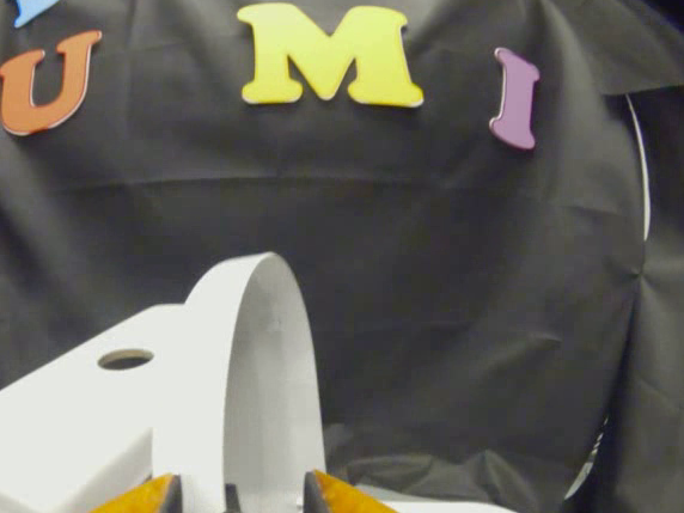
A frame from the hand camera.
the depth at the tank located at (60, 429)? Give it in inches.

6.3 in.

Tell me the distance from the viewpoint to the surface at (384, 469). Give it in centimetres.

101.0 cm.

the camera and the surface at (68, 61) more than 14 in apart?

Yep.

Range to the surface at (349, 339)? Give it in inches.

37.5 in.

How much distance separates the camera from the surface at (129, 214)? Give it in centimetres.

79.9 cm.

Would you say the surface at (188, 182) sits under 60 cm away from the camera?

Nope.

